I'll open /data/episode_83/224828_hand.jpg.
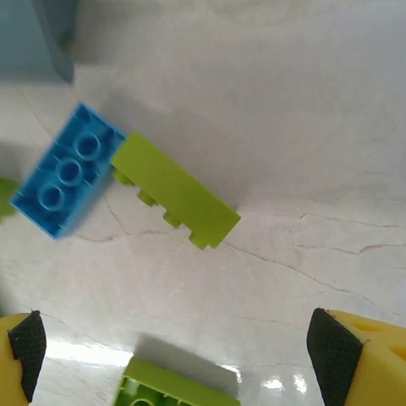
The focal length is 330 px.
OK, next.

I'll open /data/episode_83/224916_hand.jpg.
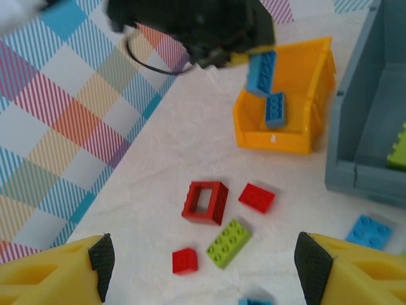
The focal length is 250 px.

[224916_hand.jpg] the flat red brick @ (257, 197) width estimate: 3.2 cm
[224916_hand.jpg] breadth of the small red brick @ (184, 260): 3.7 cm
